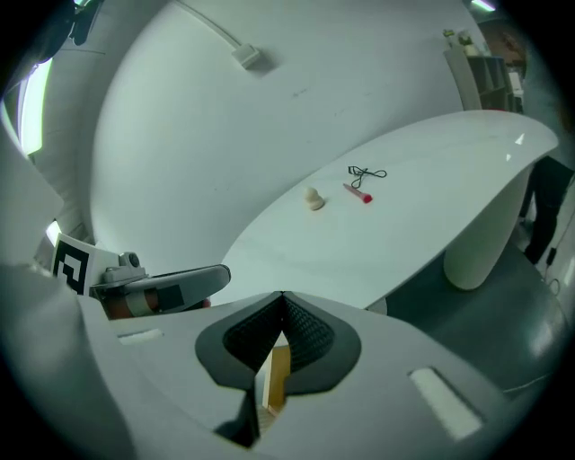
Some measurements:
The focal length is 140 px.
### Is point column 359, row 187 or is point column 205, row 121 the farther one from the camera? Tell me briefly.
Point column 205, row 121, it's more distant.

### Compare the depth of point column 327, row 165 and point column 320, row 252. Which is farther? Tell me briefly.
Point column 327, row 165 is the more distant one.

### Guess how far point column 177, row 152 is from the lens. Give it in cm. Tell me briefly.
It's about 52.2cm away.

